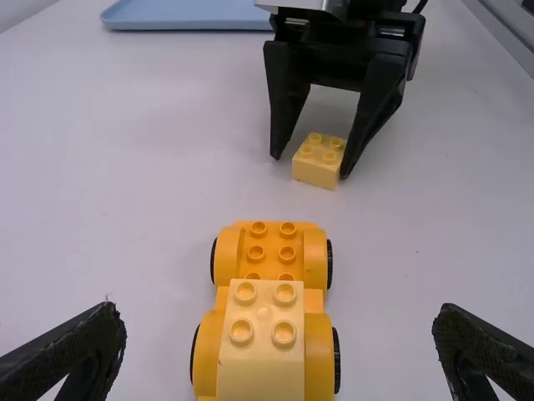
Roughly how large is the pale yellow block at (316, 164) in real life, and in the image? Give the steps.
True size ~ 3.8 cm
Endpoints: (312, 184), (323, 134)
Apparent size = sqrt((323 - 312)**2 + (184 - 134)**2) = 51 px
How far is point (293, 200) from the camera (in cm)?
22.3
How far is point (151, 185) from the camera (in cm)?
23.7
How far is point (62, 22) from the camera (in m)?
0.48
